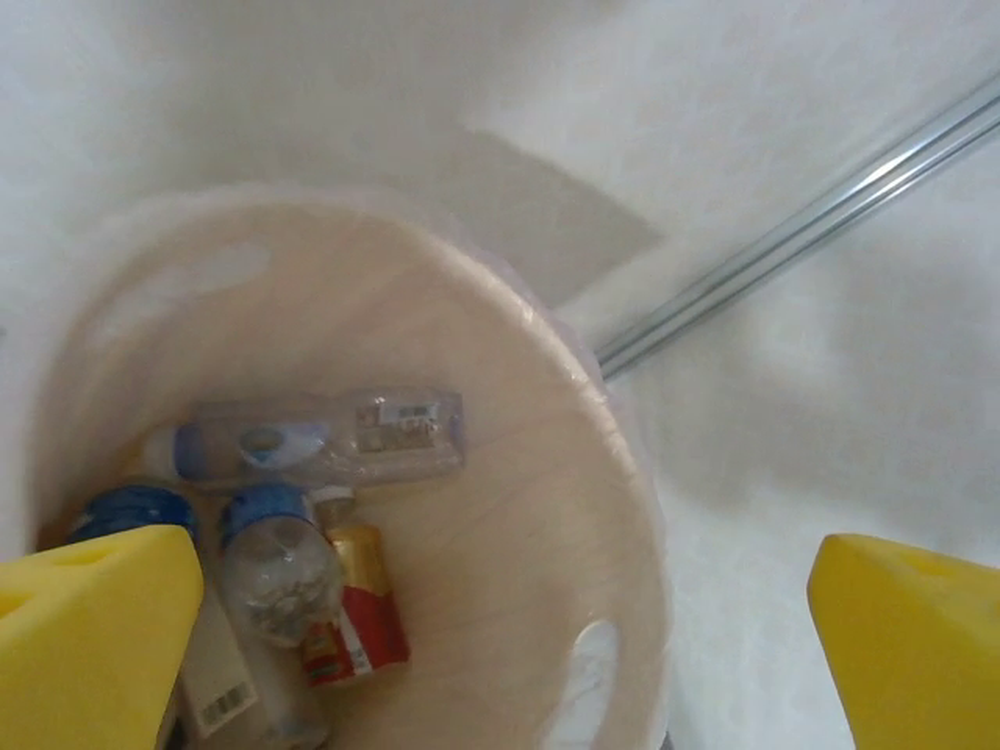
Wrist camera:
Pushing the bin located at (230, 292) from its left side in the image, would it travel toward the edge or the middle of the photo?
the middle
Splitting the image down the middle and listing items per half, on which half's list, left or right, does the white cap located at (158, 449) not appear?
right
